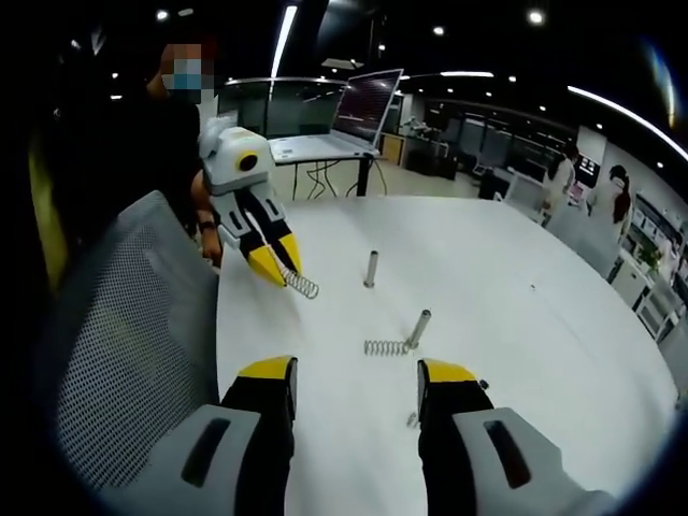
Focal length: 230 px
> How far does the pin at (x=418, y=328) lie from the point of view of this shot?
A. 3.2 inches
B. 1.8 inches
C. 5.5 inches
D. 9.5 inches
D
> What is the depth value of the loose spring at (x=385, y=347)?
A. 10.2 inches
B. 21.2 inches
A
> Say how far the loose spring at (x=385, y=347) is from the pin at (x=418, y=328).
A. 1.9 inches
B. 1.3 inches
A
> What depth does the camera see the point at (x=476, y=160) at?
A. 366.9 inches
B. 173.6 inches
B
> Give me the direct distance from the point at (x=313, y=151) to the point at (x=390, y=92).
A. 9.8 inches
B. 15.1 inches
A
